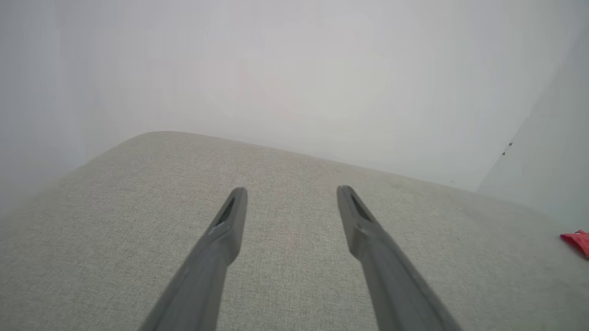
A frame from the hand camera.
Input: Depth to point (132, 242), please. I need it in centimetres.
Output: Approx. 23.4 cm
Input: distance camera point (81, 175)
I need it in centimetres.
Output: Approx. 31.7 cm
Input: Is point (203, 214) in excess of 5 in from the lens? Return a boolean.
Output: True
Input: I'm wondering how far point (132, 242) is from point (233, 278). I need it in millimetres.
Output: Approx. 116 mm
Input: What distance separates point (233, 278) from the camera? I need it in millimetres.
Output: Approx. 226 mm
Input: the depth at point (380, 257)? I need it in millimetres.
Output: Approx. 64 mm
